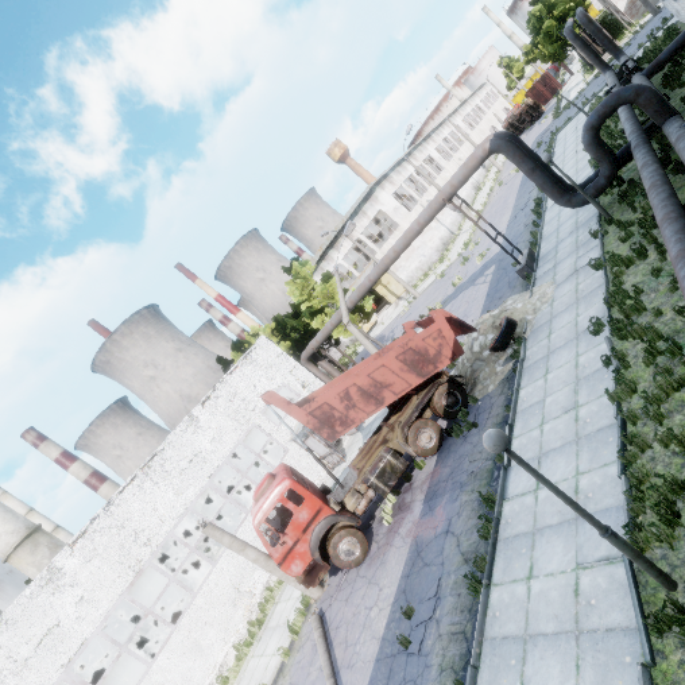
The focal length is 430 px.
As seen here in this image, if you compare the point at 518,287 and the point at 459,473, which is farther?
the point at 518,287

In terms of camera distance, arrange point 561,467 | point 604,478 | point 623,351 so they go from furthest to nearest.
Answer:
point 623,351, point 561,467, point 604,478

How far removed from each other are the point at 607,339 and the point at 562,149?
2627 cm

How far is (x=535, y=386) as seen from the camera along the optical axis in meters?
12.2

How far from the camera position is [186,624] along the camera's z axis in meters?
17.1

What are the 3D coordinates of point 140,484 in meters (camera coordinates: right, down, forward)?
(-8.74, 6.23, 19.03)

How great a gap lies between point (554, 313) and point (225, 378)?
16890 mm

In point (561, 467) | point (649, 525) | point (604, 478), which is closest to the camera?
point (649, 525)

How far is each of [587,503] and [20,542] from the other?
37.0 m

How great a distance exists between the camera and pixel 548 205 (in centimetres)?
2395

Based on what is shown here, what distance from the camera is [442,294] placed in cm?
3146

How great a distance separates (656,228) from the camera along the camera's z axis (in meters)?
12.5

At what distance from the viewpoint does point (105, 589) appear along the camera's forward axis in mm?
16499

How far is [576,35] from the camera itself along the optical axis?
29.3 meters

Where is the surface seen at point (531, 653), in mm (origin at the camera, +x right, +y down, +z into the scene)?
(3079, 5037, 6777)

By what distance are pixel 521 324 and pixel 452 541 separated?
27.5ft

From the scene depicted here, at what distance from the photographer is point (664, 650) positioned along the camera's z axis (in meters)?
5.29

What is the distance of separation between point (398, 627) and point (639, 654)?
5.86 metres

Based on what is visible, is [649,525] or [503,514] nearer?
[649,525]

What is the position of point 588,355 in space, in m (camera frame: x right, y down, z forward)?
(6.44, 0.34, 11.02)

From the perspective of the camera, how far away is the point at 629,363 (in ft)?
30.9

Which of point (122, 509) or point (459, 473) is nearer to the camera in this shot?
point (459, 473)

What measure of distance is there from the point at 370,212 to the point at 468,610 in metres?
39.9
